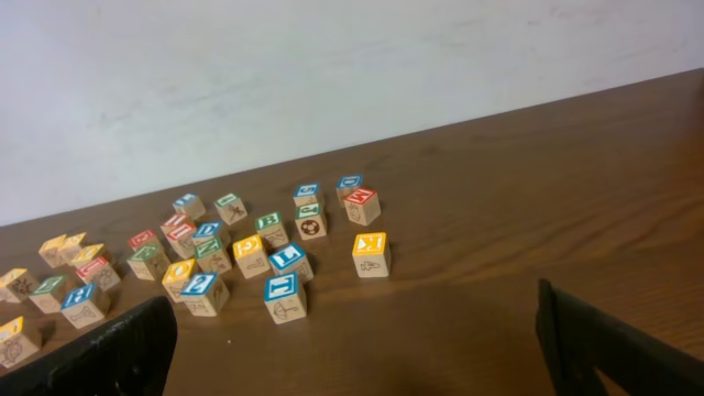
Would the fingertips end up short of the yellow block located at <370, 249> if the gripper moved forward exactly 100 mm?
yes
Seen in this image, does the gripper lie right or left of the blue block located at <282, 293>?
right
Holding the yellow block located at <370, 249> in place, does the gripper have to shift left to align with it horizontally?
no
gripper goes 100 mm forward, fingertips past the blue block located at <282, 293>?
no
